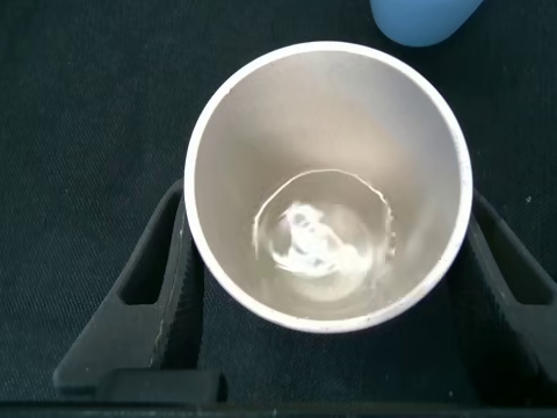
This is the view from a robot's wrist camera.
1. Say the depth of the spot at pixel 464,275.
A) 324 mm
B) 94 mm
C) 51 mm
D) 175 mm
B) 94 mm
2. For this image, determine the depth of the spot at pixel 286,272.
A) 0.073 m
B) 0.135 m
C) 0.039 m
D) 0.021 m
B) 0.135 m
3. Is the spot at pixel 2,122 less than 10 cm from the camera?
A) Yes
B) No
B) No
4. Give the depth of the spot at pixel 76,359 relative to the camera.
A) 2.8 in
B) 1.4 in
A) 2.8 in
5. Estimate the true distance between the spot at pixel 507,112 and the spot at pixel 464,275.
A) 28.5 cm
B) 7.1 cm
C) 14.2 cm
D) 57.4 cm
C) 14.2 cm
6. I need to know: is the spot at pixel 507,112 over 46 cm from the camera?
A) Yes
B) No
B) No
